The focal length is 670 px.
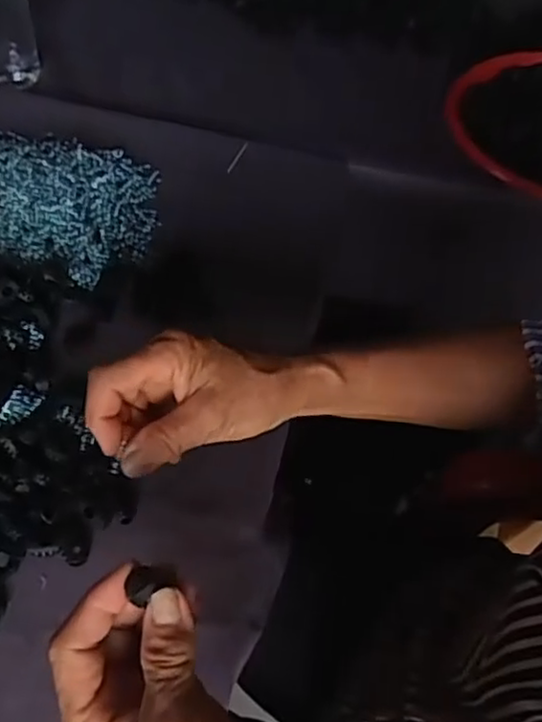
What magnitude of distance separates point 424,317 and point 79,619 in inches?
22.87

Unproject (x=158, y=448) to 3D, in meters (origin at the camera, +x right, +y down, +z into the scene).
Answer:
(-0.061, 0.046, 0.344)

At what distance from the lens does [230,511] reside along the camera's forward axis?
43.5 cm

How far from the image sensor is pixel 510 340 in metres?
0.42

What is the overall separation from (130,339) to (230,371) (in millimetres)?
168

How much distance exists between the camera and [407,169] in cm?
66.0

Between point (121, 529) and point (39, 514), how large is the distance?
0.05 meters

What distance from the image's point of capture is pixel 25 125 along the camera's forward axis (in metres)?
0.62

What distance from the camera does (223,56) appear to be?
30.87 inches

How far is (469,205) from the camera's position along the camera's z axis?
65.9 cm

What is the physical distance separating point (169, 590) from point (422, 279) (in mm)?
530

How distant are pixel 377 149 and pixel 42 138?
318 millimetres

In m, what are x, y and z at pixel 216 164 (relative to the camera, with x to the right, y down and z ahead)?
(-0.056, -0.184, 0.635)

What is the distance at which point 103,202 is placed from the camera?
1.835ft

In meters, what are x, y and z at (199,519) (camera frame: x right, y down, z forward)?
(-0.049, 0.102, 0.425)

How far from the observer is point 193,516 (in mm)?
425

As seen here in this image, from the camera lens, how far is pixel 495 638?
0.30m

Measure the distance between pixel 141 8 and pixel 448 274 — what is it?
46.5 centimetres
